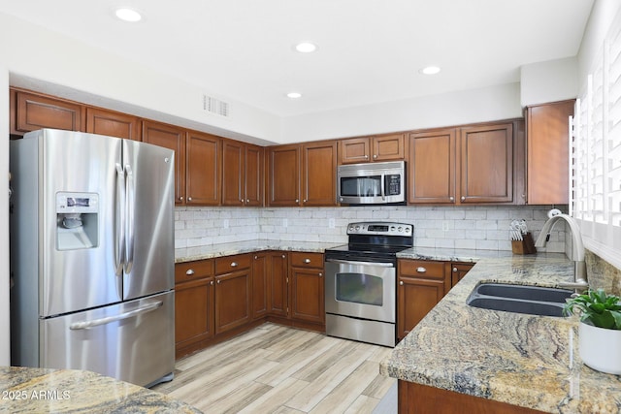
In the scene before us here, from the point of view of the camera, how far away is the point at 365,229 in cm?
427

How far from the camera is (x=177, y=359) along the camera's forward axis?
320 cm

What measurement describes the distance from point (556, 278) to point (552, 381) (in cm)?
149

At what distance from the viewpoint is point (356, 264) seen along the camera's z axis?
146 inches

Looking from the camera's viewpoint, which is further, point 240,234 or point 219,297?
point 240,234

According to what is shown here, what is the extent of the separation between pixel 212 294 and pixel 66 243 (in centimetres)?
150

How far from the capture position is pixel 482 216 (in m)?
3.72

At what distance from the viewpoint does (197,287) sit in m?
3.35

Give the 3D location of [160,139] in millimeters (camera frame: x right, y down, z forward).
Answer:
(-1298, -588, 3307)

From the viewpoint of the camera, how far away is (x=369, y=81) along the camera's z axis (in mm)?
3314

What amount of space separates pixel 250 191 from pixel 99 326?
2.33 metres

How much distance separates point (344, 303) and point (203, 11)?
279 cm

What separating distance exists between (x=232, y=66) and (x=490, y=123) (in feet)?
7.52

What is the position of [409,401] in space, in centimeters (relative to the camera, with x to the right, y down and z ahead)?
(26, 51, 100)

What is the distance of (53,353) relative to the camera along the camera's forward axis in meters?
2.15

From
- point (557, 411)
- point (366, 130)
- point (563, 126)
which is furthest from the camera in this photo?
point (366, 130)

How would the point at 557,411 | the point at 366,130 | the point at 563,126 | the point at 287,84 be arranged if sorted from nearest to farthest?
1. the point at 557,411
2. the point at 563,126
3. the point at 287,84
4. the point at 366,130

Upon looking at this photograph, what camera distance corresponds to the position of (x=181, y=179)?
3.49 metres

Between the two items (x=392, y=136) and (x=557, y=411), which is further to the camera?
(x=392, y=136)

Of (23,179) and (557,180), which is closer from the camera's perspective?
(23,179)

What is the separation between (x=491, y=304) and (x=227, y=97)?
2.97 metres

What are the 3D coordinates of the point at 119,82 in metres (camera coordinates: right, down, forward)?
(-1.37, -0.89, 2.75)

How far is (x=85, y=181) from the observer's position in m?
2.29
